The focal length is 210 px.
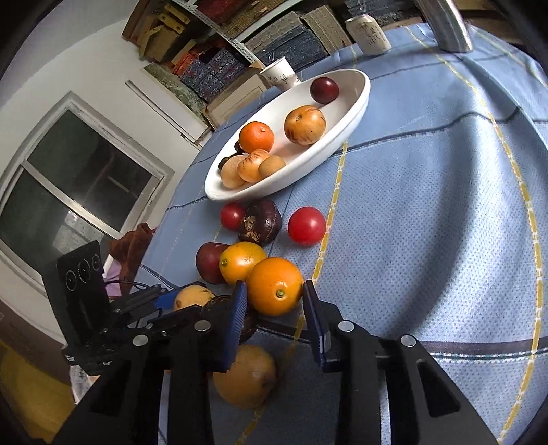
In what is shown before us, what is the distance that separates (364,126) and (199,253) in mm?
205

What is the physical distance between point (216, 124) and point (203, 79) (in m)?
0.405

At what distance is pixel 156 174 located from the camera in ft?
4.328

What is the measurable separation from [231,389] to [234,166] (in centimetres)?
22.5

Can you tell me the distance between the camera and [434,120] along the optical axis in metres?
0.125

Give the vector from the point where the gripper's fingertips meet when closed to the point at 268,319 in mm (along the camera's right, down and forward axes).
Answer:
(-7, 25, 14)

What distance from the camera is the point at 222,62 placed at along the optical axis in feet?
3.615

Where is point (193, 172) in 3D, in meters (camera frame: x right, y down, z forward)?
(-0.228, -0.169, 0.537)

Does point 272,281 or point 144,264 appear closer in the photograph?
point 272,281

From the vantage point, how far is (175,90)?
125.9 centimetres

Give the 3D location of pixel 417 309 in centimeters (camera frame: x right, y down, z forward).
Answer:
(7.0, 3.8, 8.2)

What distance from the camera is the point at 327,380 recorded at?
0.303 feet

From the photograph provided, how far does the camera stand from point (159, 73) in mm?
1122

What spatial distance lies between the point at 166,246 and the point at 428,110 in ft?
1.525

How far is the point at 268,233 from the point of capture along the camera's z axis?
17.3 cm

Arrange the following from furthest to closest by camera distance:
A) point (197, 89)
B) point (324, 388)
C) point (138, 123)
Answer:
point (197, 89)
point (138, 123)
point (324, 388)

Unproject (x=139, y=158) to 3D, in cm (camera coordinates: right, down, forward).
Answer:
(-97.4, -53.6, 121.4)

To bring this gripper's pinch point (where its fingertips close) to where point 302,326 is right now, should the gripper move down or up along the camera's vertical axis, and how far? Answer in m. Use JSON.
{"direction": "down", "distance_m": 0.023}

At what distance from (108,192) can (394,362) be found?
62.55 inches

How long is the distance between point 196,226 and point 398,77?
1.245 ft

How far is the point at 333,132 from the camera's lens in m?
0.143

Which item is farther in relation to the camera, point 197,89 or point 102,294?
point 197,89

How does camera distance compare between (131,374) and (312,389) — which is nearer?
(131,374)

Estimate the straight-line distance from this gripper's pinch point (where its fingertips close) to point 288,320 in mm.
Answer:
23

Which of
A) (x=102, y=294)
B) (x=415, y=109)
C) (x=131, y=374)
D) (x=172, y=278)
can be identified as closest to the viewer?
(x=131, y=374)

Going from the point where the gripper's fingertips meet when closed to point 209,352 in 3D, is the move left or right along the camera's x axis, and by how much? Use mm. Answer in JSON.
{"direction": "left", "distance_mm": 26}

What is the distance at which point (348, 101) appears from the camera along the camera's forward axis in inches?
8.26
